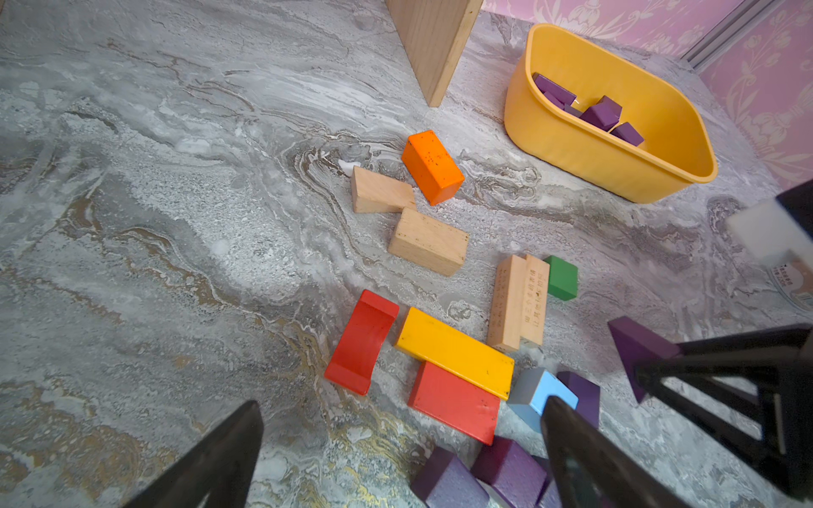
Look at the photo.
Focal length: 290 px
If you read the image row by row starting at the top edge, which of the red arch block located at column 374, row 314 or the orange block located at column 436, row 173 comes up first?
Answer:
the orange block
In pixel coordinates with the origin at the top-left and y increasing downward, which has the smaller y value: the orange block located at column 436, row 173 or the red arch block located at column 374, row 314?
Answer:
the orange block
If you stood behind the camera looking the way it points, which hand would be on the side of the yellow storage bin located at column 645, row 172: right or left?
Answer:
right
